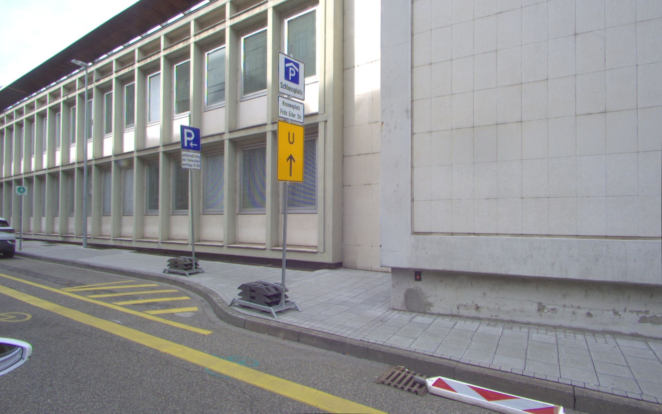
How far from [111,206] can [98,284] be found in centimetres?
1025

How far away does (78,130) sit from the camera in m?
17.9

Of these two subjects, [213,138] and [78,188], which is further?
[78,188]

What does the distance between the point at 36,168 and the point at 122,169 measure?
37.0ft

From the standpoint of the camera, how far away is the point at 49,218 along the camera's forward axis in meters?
19.9

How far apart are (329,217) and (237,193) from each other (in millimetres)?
4106

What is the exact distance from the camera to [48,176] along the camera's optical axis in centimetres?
2086

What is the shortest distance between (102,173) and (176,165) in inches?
240

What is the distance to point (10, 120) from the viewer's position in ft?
79.7

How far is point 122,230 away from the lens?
15847 mm

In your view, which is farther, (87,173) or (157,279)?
(87,173)

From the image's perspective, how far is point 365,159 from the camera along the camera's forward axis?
9212mm

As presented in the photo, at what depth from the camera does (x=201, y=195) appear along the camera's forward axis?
12699 millimetres

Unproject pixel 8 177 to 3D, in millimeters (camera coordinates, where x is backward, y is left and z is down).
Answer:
(-24070, 22997, -2461)

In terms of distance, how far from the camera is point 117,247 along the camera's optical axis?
50.7 feet

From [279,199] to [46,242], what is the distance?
651 inches

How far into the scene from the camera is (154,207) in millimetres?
14970

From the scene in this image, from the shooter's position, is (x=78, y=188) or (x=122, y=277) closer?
(x=122, y=277)

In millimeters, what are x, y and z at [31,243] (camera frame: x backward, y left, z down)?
(-18165, 16119, 1543)

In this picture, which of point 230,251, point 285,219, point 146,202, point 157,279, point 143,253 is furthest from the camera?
point 146,202

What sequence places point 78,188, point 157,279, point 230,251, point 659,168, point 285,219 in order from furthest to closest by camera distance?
point 78,188 → point 230,251 → point 285,219 → point 157,279 → point 659,168

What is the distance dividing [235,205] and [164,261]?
2869 mm

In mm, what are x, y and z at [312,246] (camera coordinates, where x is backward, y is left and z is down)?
(-9901, 563, 934)
